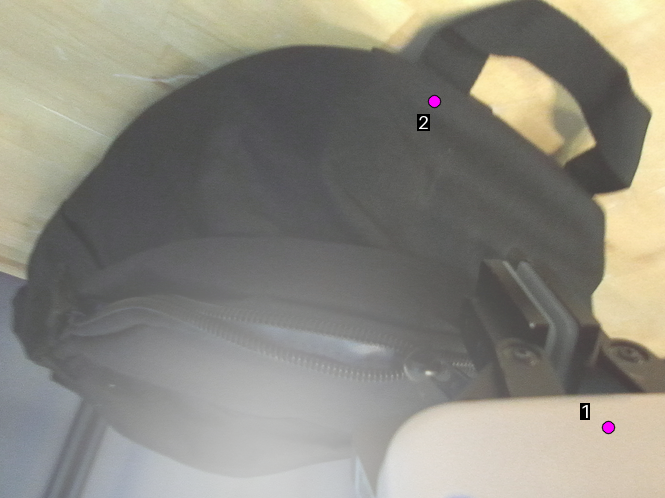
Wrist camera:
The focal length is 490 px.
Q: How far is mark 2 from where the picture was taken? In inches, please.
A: about 7.9 inches
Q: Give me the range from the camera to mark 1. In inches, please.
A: about 3.0 inches
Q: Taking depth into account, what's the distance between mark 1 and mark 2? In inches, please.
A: about 6.0 inches
